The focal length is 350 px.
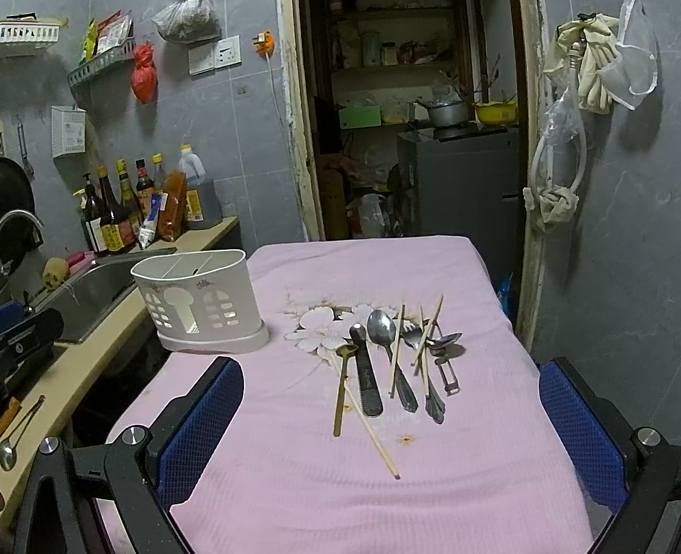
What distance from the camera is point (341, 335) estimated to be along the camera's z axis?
18.48 inches

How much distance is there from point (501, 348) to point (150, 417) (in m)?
0.435

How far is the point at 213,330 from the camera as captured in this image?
0.451 metres

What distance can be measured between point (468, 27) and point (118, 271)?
7.019 feet

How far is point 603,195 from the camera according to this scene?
0.722 meters

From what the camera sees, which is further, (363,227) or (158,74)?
(363,227)

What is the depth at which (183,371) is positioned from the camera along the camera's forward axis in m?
0.435

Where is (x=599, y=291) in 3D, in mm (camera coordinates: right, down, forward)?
(724, 50, 795)

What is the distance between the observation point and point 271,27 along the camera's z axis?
787 mm

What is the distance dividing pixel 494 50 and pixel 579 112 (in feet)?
3.619

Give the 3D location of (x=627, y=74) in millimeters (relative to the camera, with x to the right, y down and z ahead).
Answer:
(558, -404, 434)

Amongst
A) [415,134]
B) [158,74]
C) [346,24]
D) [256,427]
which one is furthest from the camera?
[346,24]

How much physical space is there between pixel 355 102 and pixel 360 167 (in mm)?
432

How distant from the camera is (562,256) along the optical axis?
98.8 centimetres

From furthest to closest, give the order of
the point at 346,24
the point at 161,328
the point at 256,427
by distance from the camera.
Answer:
the point at 346,24 > the point at 161,328 > the point at 256,427

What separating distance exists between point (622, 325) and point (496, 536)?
0.779 meters

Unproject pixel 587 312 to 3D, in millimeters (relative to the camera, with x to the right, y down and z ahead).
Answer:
(740, 118, 873)

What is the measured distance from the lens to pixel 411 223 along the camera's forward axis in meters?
1.636

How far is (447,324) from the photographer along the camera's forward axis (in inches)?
17.92

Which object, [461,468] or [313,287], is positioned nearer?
[461,468]

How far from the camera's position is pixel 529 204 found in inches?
35.17

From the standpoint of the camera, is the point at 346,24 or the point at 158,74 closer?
the point at 158,74

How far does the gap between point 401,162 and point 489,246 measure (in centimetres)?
58.2
